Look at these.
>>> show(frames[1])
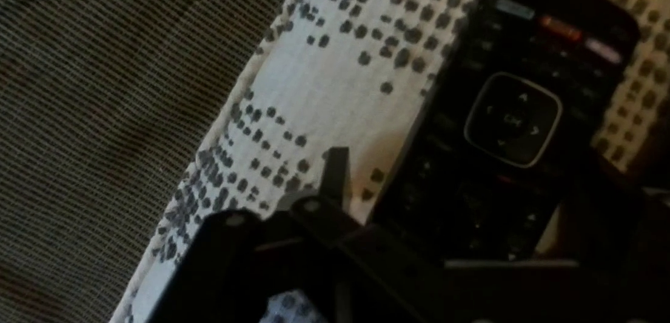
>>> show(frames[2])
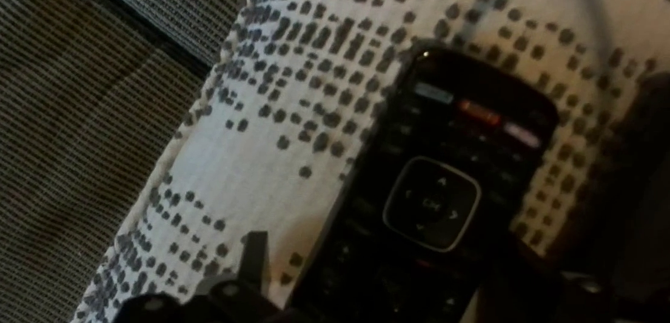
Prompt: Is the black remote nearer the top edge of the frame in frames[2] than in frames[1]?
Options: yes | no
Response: no

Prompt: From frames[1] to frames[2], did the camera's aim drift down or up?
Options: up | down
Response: up

